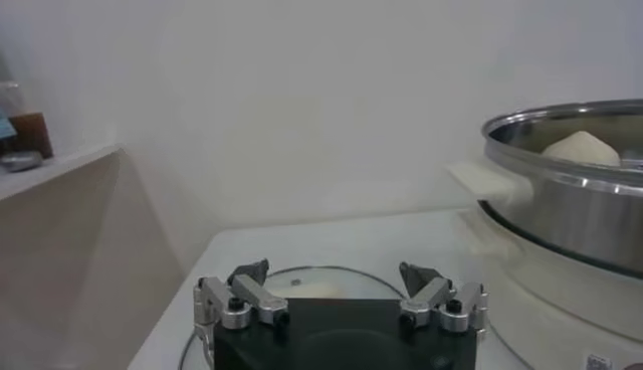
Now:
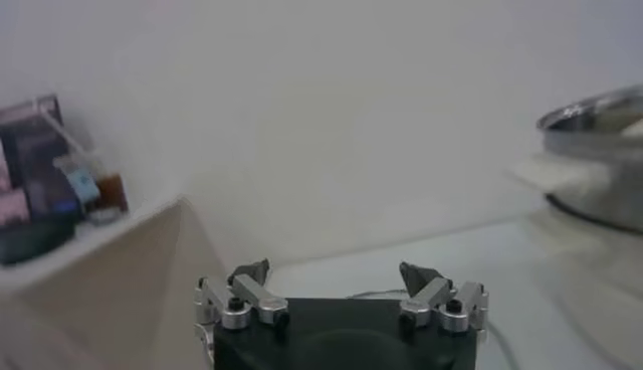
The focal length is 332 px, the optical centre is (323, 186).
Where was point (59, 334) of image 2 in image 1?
out of view
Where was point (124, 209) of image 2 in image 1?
[46, 154]
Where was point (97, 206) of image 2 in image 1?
[13, 149]
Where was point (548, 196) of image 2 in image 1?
[481, 201]
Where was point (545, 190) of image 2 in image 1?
[479, 195]
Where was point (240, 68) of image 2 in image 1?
[195, 14]
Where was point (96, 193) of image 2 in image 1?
[12, 134]
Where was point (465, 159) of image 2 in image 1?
[415, 145]
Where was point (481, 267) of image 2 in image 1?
[414, 250]
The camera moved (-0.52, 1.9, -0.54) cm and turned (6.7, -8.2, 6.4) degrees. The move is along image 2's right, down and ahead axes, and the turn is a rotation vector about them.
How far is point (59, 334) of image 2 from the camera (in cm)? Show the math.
In image 1: out of view, so can't triangulate
Depth by eye ≈ 85.9 cm
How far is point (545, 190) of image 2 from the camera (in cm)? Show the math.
In image 1: (479, 195)
Lens distortion: small
Without the rotation = (479, 195) rotated by (-6.7, 8.2, -6.4) degrees = (545, 215)
Disparity in y = 215 - 190 = 25 px
Pixels from centre = 215 - 186 = 29 px
Depth = (focal length · move down - pixels from centre · move ahead) / disparity = (332 · 1.9 - 29 · (-0.54)) / 25 = (630.8 - (-15.66)) / 25 = 646.46 / 25 = 25.9 cm
